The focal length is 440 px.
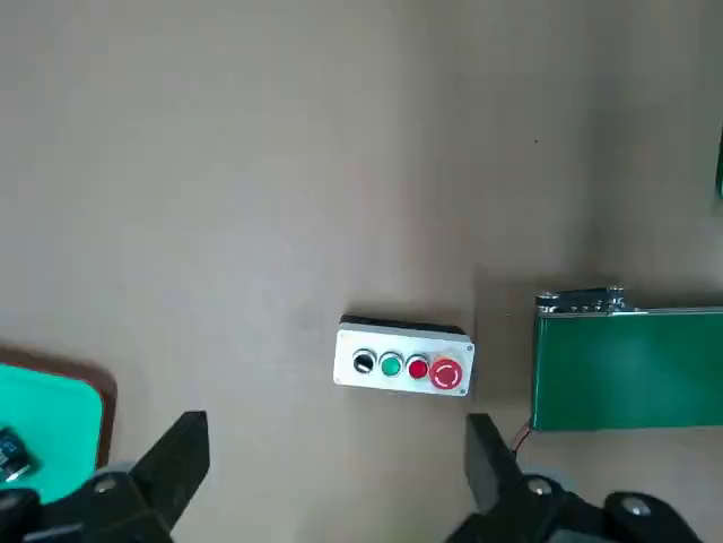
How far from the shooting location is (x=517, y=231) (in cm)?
58.0

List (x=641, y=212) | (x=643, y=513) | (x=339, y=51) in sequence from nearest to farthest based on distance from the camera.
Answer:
(x=643, y=513) → (x=339, y=51) → (x=641, y=212)

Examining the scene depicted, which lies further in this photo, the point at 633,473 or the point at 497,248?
the point at 633,473

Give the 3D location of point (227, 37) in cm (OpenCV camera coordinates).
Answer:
(-16.6, -29.4, 53.3)

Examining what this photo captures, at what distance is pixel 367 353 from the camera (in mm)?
532

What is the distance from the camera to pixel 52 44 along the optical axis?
0.53m

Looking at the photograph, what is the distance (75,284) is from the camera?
58.8 centimetres

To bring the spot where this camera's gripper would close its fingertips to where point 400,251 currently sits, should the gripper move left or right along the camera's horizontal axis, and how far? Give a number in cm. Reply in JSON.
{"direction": "right", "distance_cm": 5.8}

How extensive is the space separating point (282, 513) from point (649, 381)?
542 mm

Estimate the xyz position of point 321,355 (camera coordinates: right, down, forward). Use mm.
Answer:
(-58, 108, 610)

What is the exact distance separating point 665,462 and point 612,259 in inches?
12.75

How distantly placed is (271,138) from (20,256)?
14.68 inches

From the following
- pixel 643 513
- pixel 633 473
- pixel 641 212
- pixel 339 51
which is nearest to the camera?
pixel 643 513

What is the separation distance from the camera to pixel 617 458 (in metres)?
0.64

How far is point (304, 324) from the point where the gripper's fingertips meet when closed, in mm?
451

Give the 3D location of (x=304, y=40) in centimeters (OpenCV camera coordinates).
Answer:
(-7.2, -29.1, 53.4)

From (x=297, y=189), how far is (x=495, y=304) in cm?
30.6

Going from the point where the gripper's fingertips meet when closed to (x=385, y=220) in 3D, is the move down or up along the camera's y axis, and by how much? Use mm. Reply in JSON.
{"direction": "up", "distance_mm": 126}

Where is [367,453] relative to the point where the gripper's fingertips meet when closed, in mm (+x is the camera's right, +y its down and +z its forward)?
(15, 205, 482)

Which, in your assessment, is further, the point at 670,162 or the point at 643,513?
the point at 670,162

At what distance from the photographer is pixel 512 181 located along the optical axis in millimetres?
568

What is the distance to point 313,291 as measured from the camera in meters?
0.59

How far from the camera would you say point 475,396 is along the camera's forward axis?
0.62 metres

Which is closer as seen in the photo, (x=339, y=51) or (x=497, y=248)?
(x=339, y=51)

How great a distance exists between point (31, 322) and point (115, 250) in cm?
16.2

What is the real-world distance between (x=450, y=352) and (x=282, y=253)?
9.85 inches

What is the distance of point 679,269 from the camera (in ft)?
1.94
